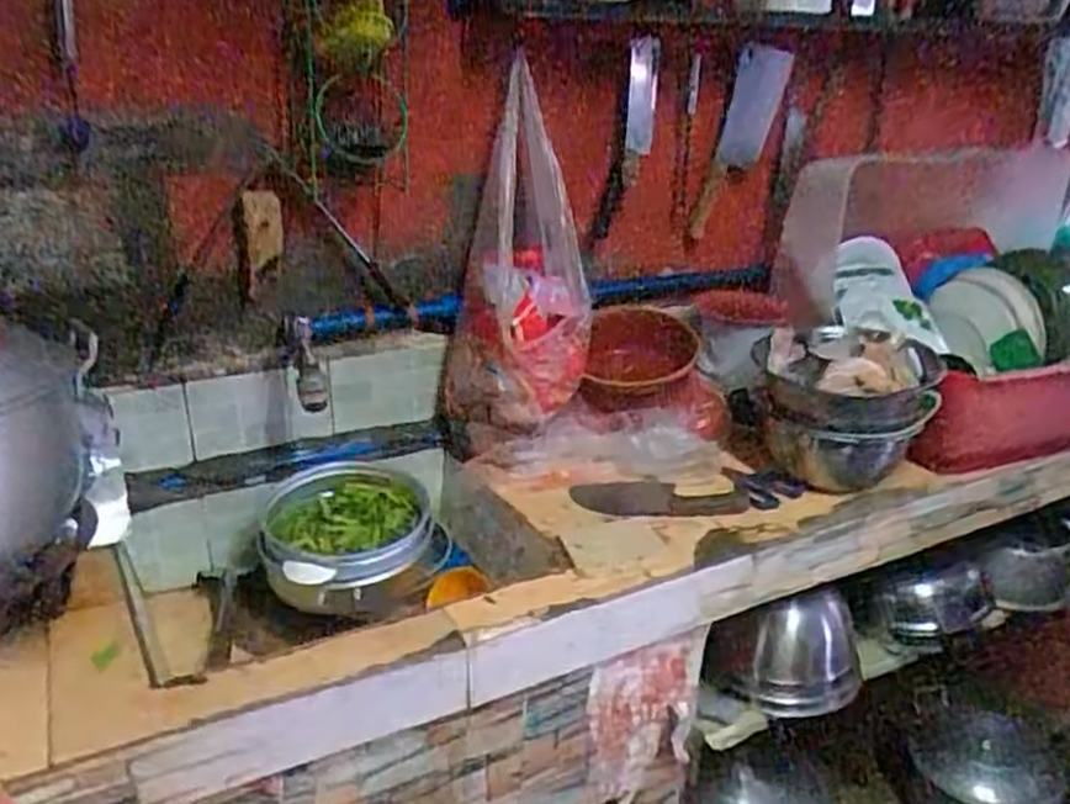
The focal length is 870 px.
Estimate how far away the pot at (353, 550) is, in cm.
121.0
